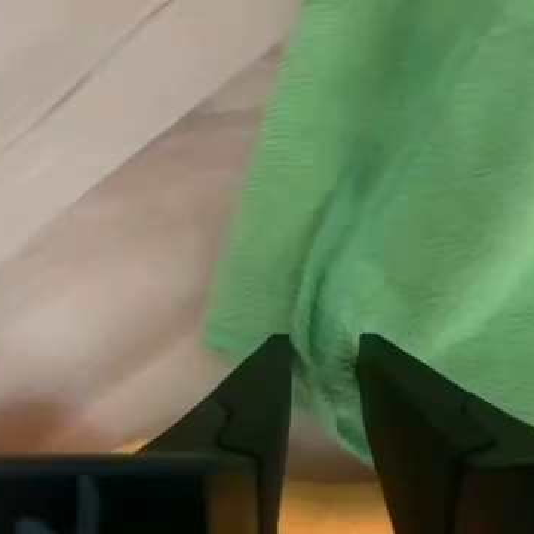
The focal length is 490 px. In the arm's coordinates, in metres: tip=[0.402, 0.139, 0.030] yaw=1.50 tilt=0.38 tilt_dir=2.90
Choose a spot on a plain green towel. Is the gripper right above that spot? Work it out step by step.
Plain green towel: pixel (502, 209)
Spot straight below the gripper: (320, 339)
Gap right in the picture: about 0.050 m
Gap up in the picture: about 0.036 m
Picture right, in the arm's axes = (cos(yaw), sin(yaw)) = (cos(1.50), sin(1.50)) = (0.071, 0.997)
Picture up, in the arm's axes = (-sin(yaw), cos(yaw)) = (-0.997, 0.071)
Move = gap right * picture right + gap up * picture up = 0.050 * (0.071, 0.997) + 0.036 * (-0.997, 0.071) = (-0.032, 0.052) m
Target = tip + move = (0.402, 0.139) + (-0.032, 0.052) = (0.370, 0.191) m
Length of the move = sqrt((-0.032)^2 + 0.052^2) = 0.061 m
Lined up (within 0.02 m)? 0.061 >= 0.02, so no
